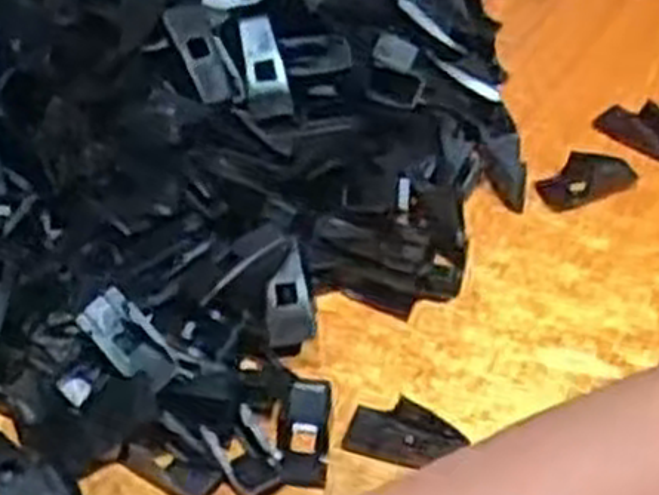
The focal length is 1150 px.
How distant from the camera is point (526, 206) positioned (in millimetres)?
493

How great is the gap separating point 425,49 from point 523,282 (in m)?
0.123

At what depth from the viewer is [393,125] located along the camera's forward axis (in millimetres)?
487

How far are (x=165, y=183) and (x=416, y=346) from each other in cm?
11.3

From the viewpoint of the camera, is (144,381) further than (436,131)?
No

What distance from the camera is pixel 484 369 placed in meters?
0.432

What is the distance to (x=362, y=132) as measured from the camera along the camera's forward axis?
1.562ft

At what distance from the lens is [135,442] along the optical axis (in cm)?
39.8

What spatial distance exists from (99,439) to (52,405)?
20 mm

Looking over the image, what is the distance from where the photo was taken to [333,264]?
446 mm

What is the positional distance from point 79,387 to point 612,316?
202 millimetres

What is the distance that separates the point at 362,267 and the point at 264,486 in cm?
9.6

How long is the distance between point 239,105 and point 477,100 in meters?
0.121

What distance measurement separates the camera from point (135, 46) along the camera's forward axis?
16.97 inches

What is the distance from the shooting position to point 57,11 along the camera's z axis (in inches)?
16.91

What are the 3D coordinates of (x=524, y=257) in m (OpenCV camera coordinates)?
(0.079, 0.004, 0.472)

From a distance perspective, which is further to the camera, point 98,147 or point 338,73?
point 338,73

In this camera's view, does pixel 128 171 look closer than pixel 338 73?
Yes

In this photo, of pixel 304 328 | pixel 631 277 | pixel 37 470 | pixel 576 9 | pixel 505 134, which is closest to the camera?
pixel 37 470

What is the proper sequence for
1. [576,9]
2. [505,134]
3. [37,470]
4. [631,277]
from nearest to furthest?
[37,470] → [631,277] → [505,134] → [576,9]

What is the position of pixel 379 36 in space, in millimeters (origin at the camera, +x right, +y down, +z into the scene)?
(22, -94, 510)

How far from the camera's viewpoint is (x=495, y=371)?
43.1 cm

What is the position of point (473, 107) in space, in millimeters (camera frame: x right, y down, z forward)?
(64, -62, 515)
